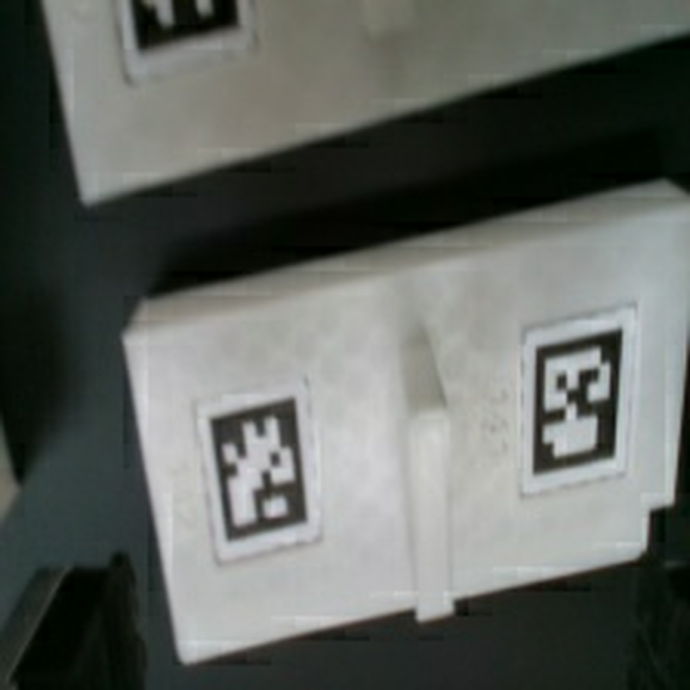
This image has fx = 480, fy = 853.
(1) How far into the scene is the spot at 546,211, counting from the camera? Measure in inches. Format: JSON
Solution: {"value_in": 4.5}
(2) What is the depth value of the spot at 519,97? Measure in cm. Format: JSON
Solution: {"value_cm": 11.1}
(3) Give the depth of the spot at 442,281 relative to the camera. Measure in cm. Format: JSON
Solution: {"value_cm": 10.8}
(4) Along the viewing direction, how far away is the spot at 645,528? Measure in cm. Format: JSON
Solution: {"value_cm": 12.4}
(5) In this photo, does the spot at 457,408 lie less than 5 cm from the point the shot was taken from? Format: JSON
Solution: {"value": false}
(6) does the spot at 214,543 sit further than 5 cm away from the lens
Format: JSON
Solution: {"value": true}
